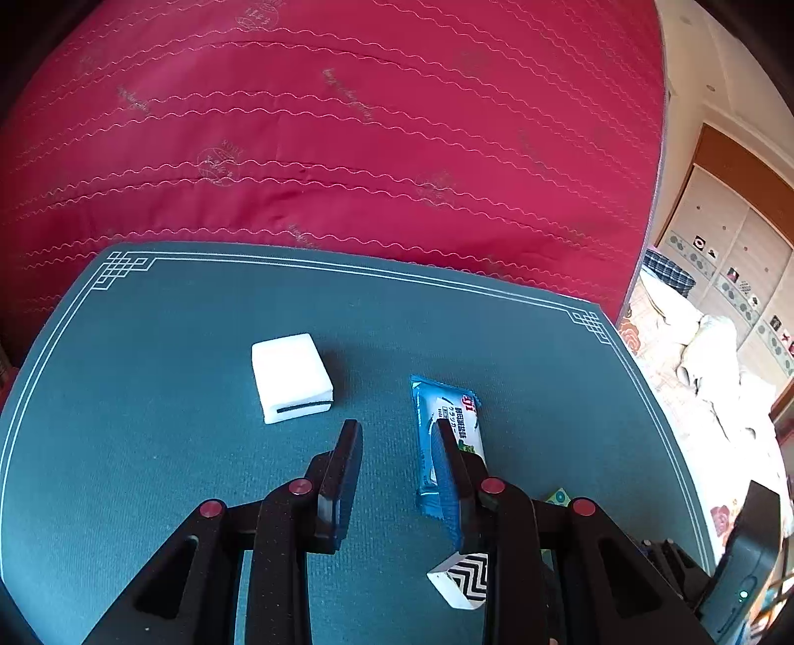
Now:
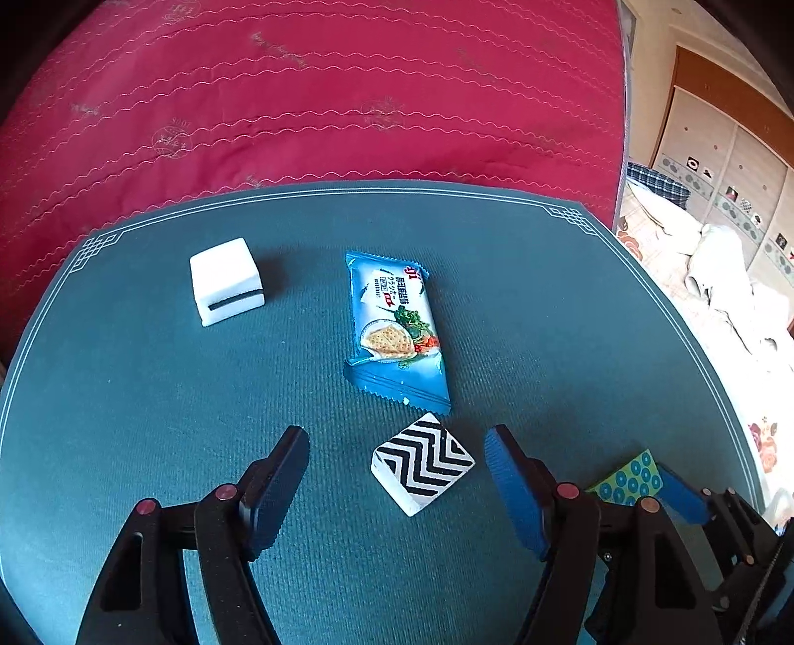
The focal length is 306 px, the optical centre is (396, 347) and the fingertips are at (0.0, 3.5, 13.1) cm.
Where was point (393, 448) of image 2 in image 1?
[459, 569]
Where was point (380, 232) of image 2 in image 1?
[430, 338]
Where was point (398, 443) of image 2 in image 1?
[463, 566]
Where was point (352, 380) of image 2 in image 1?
[420, 506]
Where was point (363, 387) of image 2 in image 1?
[428, 511]
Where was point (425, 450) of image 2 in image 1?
[480, 570]
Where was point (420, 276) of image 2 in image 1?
[474, 407]
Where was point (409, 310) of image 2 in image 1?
[467, 445]
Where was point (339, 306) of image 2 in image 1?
[401, 422]
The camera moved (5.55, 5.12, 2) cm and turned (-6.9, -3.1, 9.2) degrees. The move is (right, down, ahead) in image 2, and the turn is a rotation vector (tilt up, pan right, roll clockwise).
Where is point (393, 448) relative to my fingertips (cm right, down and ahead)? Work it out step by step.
Match in image 1: (459, 569)
Lens distortion: too large to triangulate
Depth ~ 11.6 cm
Right of the camera ~ -0.1 cm
Down from the camera ~ 4.0 cm
From the fingertips = (right, down, depth) - fingertips = (-0.1, 4.0, 11.6) - (0.0, 3.5, 13.1) = (-0.1, 0.5, -1.5) cm
Between the fingers? yes
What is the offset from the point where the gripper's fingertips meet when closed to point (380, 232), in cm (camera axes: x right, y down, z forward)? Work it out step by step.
Match in image 1: (430, 338)
Lens distortion: small
Without the rotation = (430, 338) rotated by (6.9, 3.1, -9.2) degrees = (442, 294)
Parallax in x = 442 - 380 = 62 px
Pixels from centre = 442 - 396 = 46 px
Depth = (focal length * move right - pixels from centre * move ahead) / parallax = (306 * 5.55 - 46 * 2) / 62 = (1698.3 - 92) / 62 = 1606.3 / 62 = 25.9 cm
Right of the camera ~ -1.5 cm
Down from the camera ~ -10.2 cm
From the fingertips = (right, down, depth) - fingertips = (-1.5, -10.2, 25.9) - (0.0, 3.5, 13.1) = (-1.5, -13.7, 12.8) cm
Between the fingers? no
